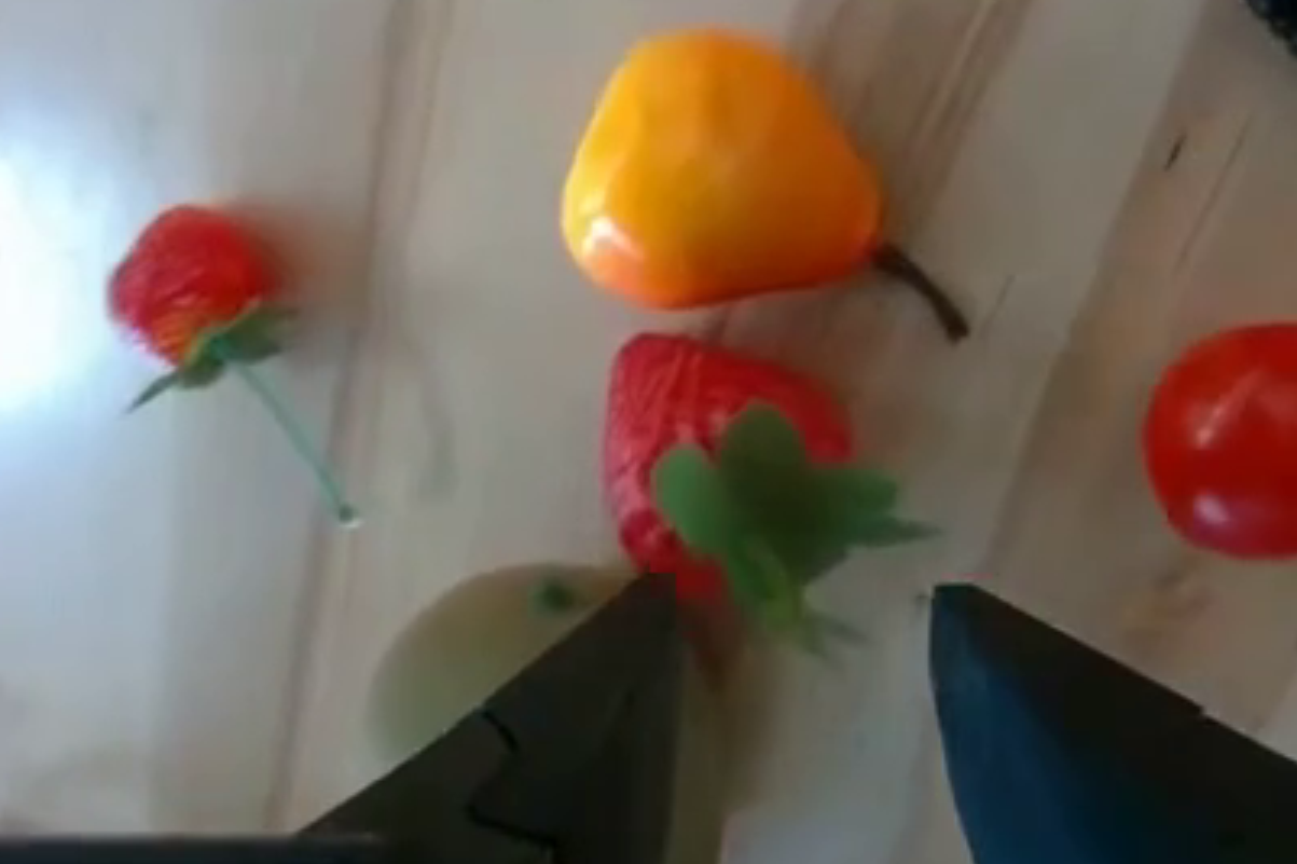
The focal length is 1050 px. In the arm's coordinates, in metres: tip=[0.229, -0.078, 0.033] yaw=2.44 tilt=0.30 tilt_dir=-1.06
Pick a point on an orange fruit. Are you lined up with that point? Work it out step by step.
Orange fruit: pixel (709, 173)
Going straight down, the gripper lands at: (813, 611)
Error right in the picture ≈ -0.014 m
Error up in the picture ≈ 0.046 m
Picture right, in the arm's axes = (cos(yaw), sin(yaw)) = (cos(2.44), sin(2.44)) = (-0.764, 0.645)
Picture up, in the arm's axes = (-sin(yaw), cos(yaw)) = (-0.645, -0.764)
Move = error right × picture right + error up × picture up = -0.014 × (-0.764, 0.645) + 0.046 × (-0.645, -0.764) = (-0.019, -0.044) m
Target = tip + move = (0.229, -0.078) + (-0.019, -0.044) = (0.210, -0.122) m
Distance to move = √((-0.019)² + (-0.044)²) = 0.048 m
Lined up (within 0.02 m)? 0.048 ≥ 0.02, so no
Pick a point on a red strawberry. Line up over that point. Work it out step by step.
Red strawberry: pixel (709, 448)
Going straight down, the gripper lands at: (813, 611)
Error right in the picture ≈ -0.012 m
Error up in the picture ≈ 0.016 m
Picture right, in the arm's axes = (cos(yaw), sin(yaw)) = (cos(2.44), sin(2.44)) = (-0.764, 0.645)
Picture up, in the arm's axes = (-sin(yaw), cos(yaw)) = (-0.645, -0.764)
Move = error right × picture right + error up × picture up = -0.012 × (-0.764, 0.645) + 0.016 × (-0.645, -0.764) = (-0.001, -0.020) m
Target = tip + move = (0.229, -0.078) + (-0.001, -0.020) = (0.228, -0.098) m
Distance to move = √((-0.001)² + (-0.020)²) = 0.02002 m
Lined up already (within 0.02 m)? 0.02002 ≥ 0.02, so no
